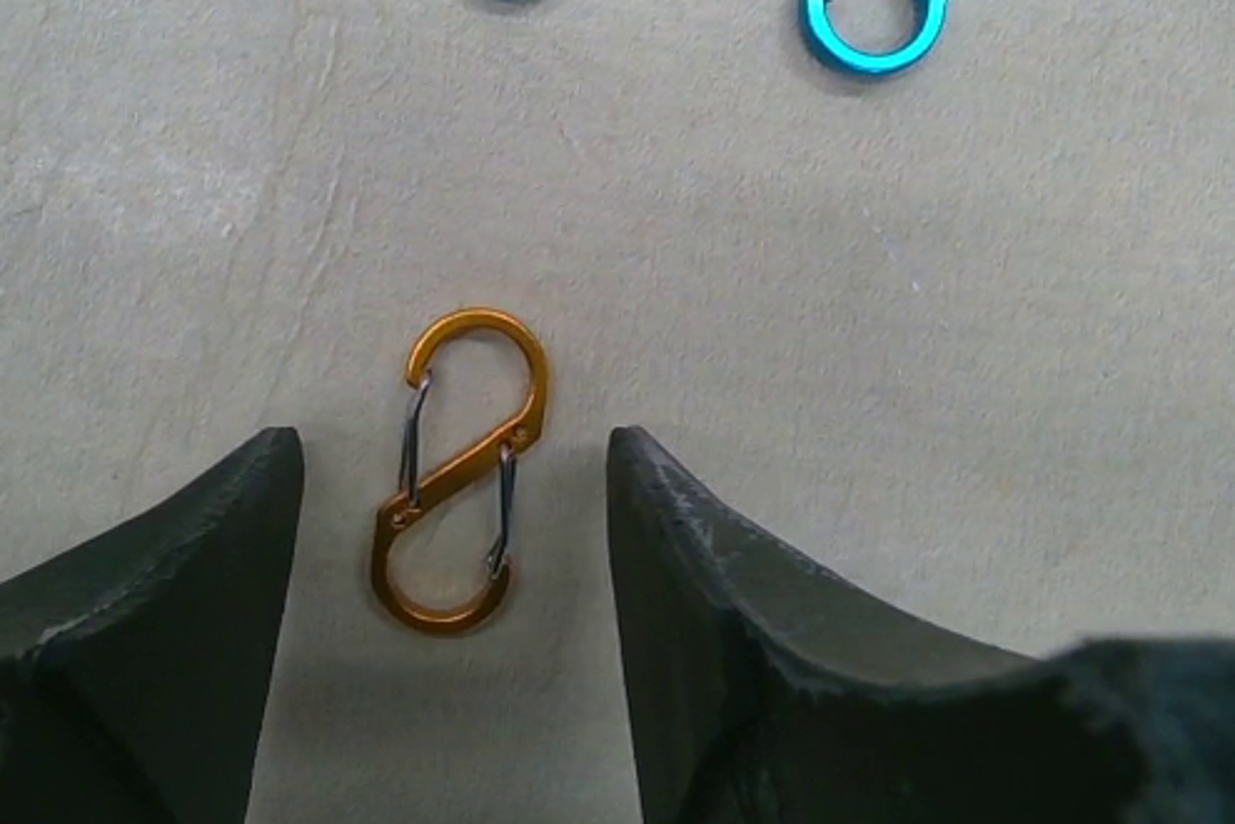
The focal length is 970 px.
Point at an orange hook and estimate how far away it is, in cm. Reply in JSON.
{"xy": [497, 453], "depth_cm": 15.2}
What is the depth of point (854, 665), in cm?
6.2
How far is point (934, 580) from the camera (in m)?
0.160
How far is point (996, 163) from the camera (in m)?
0.159
